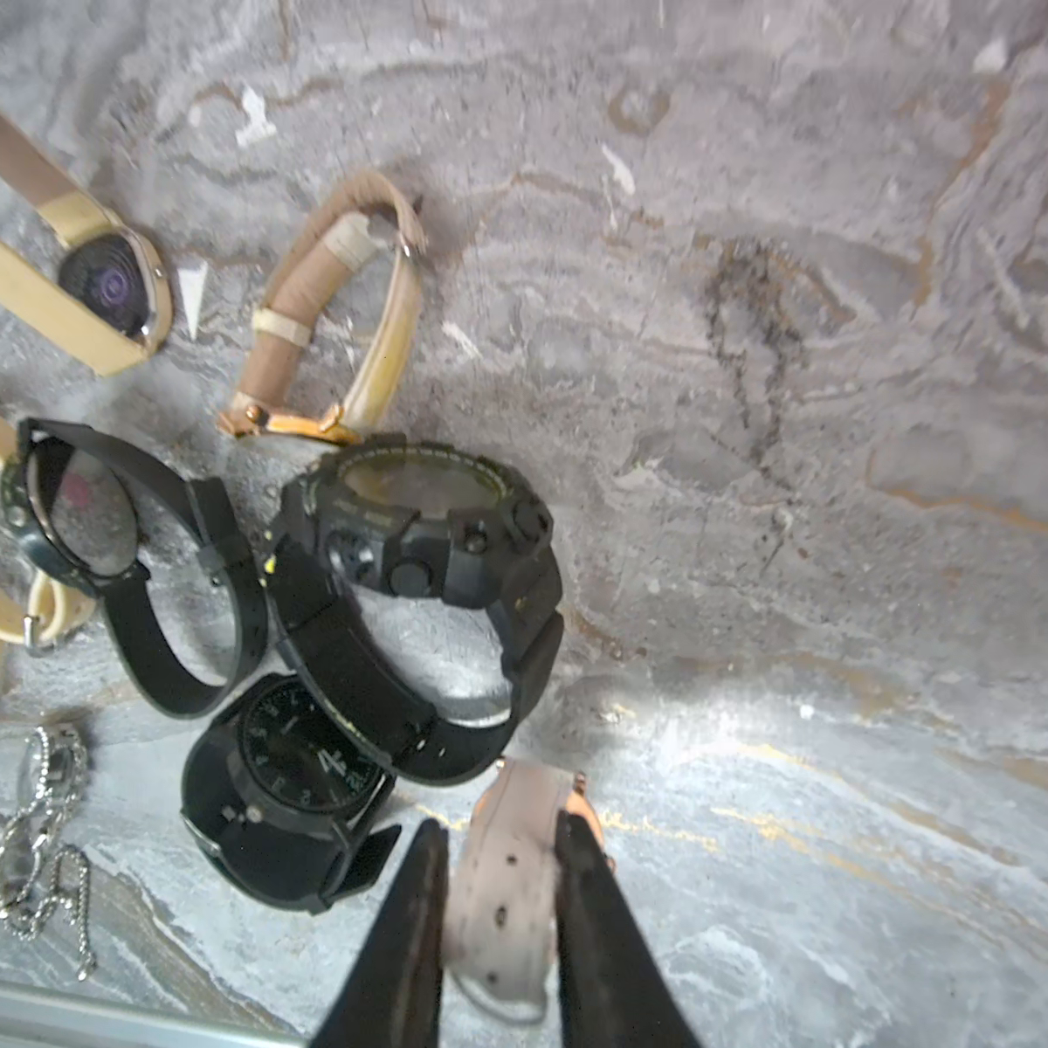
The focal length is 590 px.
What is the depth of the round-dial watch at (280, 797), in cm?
14.9
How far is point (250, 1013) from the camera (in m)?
0.20
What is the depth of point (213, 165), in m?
0.17
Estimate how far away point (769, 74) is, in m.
0.14
